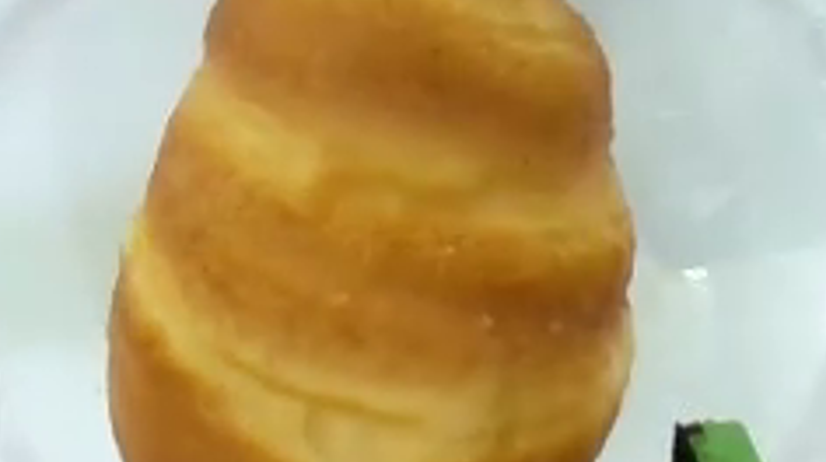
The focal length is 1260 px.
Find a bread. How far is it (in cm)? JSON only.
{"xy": [372, 239], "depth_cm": 13.8}
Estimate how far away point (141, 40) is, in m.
0.169
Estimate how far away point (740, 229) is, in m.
0.172
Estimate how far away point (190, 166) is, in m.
0.148
